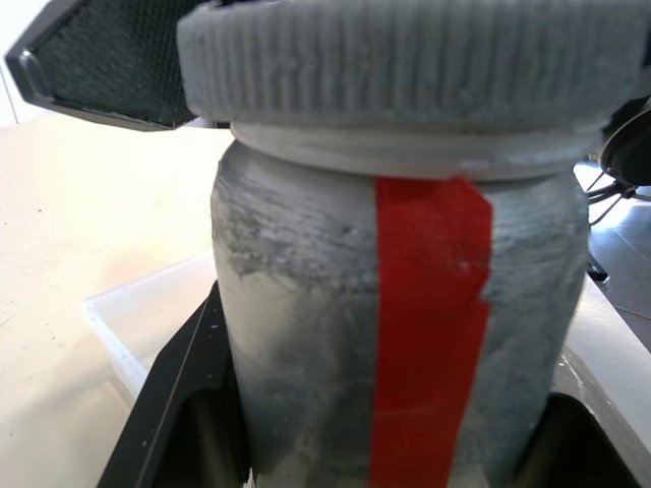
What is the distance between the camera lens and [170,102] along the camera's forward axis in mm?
65

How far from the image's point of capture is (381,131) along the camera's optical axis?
50 mm

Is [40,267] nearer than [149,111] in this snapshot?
No

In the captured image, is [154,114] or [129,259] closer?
[154,114]

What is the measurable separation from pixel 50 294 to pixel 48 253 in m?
0.055

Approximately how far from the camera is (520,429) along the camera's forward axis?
0.062 meters

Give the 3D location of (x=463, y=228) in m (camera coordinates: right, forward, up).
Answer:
(0.019, 0.054, 0.002)

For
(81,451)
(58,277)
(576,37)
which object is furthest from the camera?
(58,277)

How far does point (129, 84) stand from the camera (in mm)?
60

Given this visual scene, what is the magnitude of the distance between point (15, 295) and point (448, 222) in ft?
0.939

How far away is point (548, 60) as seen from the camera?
0.046m

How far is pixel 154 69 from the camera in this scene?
6.1 centimetres

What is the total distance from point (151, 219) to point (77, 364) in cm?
16.6

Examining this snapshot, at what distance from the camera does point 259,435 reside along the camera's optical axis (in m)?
0.062

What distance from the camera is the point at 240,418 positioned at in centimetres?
6.3

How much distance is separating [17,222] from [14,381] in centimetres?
18.8

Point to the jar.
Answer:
(401, 337)

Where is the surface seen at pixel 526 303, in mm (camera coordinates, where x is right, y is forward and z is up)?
(29, 58, -9)
